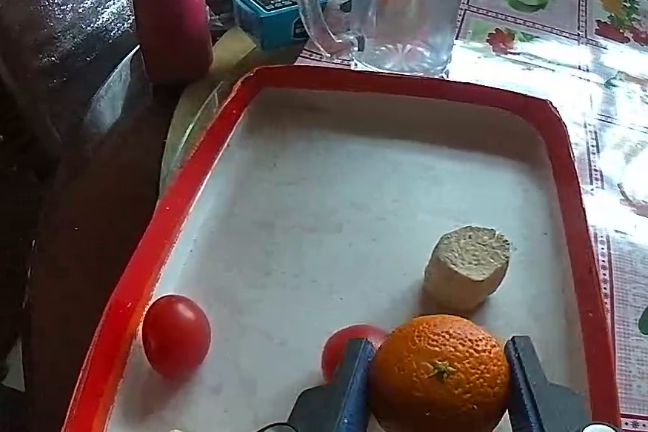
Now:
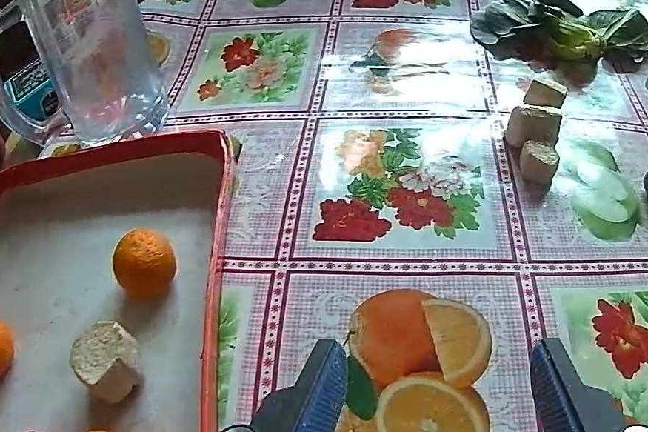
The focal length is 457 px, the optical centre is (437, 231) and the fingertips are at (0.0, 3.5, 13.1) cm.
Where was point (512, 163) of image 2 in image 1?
out of view
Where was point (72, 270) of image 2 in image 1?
[369, 180]
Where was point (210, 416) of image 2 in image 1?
[595, 327]
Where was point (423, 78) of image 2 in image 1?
out of view
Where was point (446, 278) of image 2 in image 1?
out of view
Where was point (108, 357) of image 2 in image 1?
[493, 258]
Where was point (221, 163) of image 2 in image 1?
[541, 128]
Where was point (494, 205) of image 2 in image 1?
out of view
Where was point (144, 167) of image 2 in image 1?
[451, 109]
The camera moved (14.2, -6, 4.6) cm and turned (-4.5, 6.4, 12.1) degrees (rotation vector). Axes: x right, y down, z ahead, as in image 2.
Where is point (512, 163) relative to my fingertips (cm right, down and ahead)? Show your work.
Same point in image 1: out of view, so can't triangulate
Depth ≈ 28.2 cm
Right of the camera = (x - centre x) * depth / focal length = (512 - 437) * 28.2 / 457 = 4.6 cm
Down from the camera = (y - centre y) * depth / focal length = (163 - 231) * 28.2 / 457 = -4.2 cm
From the fingertips = (right, down, depth) - fingertips = (4.6, -4.2, 28.2) - (0.0, 3.5, 13.1) = (4.6, -7.7, 15.1) cm
Between the fingers? no
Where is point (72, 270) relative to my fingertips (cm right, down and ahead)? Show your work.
Same point in image 1: (369, 180)
Lens distortion: too large to triangulate
Depth ≈ 20.3 cm
Right of the camera ≈ -21.3 cm
Down from the camera ≈ 2.3 cm
From the fingertips = (right, down, depth) - fingertips = (-21.3, 2.3, 20.3) - (0.0, 3.5, 13.1) = (-21.3, -1.2, 7.2) cm
Between the fingers? no
